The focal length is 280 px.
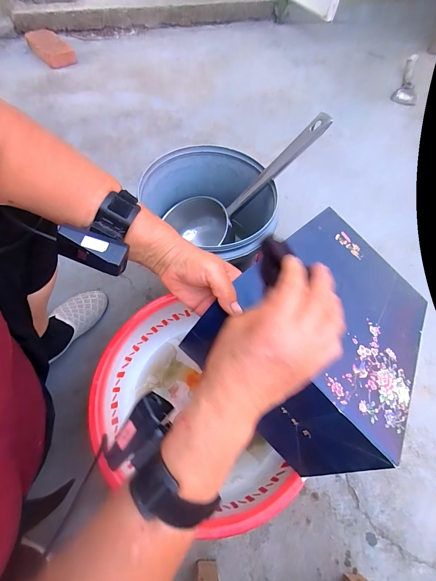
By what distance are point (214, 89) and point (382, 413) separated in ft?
3.995

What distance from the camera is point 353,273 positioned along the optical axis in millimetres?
468

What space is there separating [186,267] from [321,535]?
545mm

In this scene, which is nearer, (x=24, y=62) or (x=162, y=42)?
(x=24, y=62)

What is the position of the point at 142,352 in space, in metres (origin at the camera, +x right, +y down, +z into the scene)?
(-0.158, 0.128, 0.590)

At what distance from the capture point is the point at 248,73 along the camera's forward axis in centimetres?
114.5

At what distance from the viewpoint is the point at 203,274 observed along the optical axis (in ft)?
1.000

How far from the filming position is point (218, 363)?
0.231 meters

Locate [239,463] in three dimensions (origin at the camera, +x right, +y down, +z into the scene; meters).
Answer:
(0.039, 0.321, 0.527)

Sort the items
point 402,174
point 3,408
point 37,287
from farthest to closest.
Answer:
point 402,174, point 37,287, point 3,408

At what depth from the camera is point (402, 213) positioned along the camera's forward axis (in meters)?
0.859

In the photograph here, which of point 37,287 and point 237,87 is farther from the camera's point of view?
point 237,87

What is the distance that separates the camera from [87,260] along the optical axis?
290mm

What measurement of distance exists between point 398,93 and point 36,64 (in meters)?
1.510

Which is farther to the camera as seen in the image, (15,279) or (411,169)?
(411,169)

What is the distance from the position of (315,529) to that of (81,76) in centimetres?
163.2

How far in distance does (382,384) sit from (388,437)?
0.060 meters

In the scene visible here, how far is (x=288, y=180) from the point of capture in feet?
3.001

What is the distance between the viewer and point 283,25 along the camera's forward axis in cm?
145.1

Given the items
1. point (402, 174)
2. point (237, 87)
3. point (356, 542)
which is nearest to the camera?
point (356, 542)

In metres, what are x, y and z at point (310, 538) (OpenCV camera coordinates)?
(0.164, 0.439, 0.503)

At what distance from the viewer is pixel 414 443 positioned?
58.0cm

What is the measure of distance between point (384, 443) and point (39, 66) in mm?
1666
